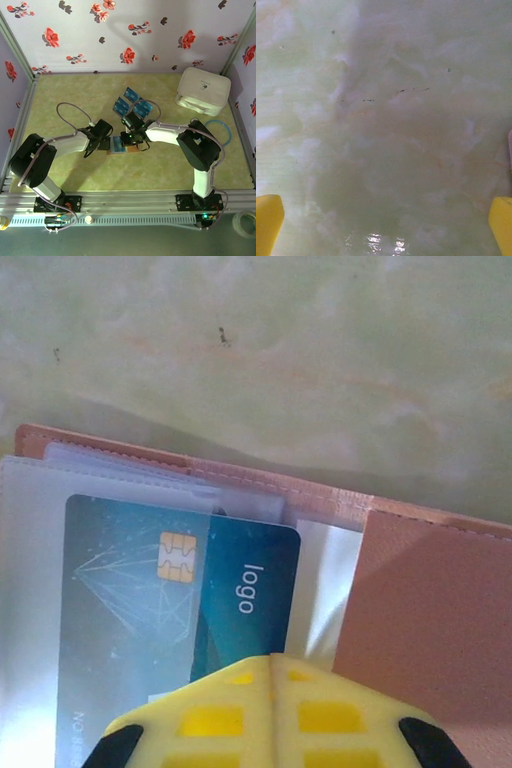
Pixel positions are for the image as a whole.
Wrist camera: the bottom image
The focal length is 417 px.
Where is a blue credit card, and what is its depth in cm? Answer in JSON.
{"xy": [227, 586], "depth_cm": 9.2}
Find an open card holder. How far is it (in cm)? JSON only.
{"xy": [472, 618], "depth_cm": 8.4}
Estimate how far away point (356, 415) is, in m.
0.090
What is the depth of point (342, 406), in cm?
9.1
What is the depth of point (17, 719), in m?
0.105
